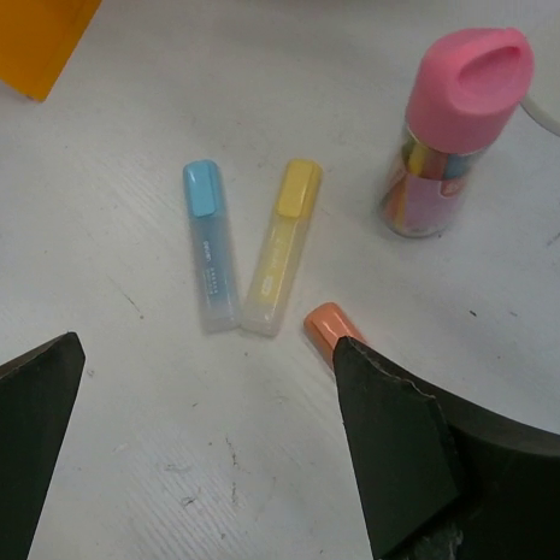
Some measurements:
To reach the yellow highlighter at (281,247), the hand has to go right.
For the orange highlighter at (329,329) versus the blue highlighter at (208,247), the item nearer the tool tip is the orange highlighter.
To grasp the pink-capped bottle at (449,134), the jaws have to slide right.
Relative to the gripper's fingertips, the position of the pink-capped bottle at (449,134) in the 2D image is higher.
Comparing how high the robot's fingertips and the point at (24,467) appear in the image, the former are higher.
